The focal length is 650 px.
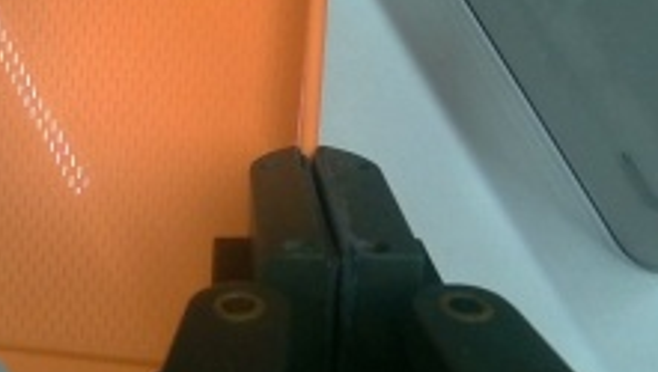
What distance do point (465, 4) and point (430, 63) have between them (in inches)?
1.01

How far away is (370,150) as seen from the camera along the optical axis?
0.686ft

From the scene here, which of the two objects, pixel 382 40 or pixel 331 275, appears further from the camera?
pixel 382 40

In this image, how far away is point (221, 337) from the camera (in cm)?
6.2

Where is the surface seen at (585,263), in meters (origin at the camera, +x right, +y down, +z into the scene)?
(0.080, 0.024, 0.217)

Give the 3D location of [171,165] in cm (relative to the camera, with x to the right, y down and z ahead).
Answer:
(-2.5, -0.3, 9.9)

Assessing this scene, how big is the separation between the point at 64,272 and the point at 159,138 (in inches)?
1.03

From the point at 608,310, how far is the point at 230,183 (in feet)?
0.523

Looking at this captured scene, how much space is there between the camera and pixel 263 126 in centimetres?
10.0

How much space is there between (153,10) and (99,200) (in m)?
0.031

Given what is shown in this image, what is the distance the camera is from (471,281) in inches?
8.19

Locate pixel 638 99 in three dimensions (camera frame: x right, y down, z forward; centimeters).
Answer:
(10.3, -2.9, 23.1)

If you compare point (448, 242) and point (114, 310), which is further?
point (448, 242)

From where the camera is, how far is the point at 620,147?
0.225m

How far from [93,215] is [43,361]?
0.025 metres

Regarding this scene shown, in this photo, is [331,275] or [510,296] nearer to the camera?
[331,275]

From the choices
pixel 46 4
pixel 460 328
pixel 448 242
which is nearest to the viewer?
pixel 460 328

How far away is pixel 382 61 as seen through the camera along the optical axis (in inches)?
8.48

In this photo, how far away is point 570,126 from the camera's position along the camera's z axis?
0.729 ft

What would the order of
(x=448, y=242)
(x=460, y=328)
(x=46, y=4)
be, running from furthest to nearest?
(x=448, y=242) > (x=46, y=4) > (x=460, y=328)

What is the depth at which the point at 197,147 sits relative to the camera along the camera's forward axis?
0.326 feet

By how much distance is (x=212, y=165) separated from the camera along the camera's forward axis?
9.9 cm

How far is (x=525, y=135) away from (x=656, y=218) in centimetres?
4.9
